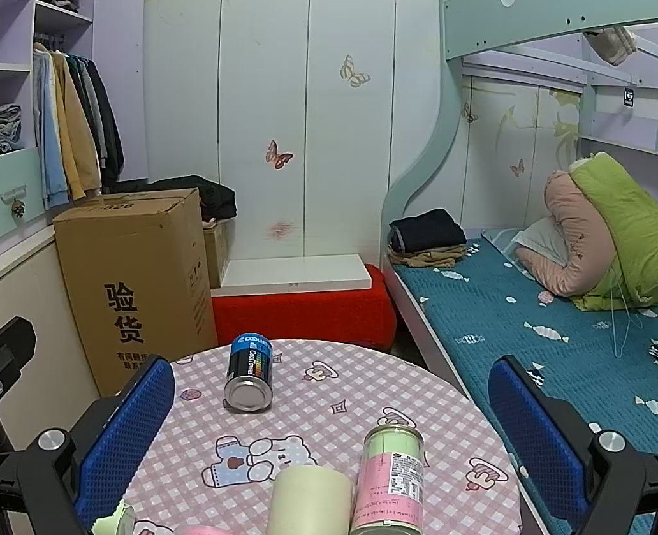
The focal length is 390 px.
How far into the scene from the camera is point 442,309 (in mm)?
1336

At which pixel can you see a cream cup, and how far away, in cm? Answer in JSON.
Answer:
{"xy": [308, 523], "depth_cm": 29.0}

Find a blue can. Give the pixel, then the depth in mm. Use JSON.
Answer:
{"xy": [250, 373], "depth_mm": 496}

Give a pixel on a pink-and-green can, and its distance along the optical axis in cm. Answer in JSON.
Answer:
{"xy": [389, 488], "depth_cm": 32.1}

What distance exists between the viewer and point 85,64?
4.037ft

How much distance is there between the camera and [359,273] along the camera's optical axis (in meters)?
1.708

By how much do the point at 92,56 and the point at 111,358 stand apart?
129.3 centimetres

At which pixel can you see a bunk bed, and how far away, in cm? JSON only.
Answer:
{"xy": [584, 345], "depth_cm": 106.6}

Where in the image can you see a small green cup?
(113, 523)

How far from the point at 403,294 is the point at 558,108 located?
4.404 ft

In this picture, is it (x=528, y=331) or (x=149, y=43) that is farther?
(x=149, y=43)

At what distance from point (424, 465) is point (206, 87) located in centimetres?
166.8

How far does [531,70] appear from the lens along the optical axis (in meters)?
1.610

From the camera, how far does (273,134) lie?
1676mm

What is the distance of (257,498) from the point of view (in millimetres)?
377

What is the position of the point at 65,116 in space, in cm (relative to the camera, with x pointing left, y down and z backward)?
(93.4, -52.3, -109.2)

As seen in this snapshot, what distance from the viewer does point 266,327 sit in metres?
1.597

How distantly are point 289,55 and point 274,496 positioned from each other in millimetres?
1676

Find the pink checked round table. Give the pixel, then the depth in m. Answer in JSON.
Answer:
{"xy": [329, 409], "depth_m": 0.523}

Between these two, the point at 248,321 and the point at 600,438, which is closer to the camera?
the point at 600,438

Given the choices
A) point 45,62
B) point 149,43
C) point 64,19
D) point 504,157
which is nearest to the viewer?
point 45,62

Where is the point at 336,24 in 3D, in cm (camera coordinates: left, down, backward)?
(-3.6, -107.2, -150.9)

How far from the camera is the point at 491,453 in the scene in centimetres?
42.3
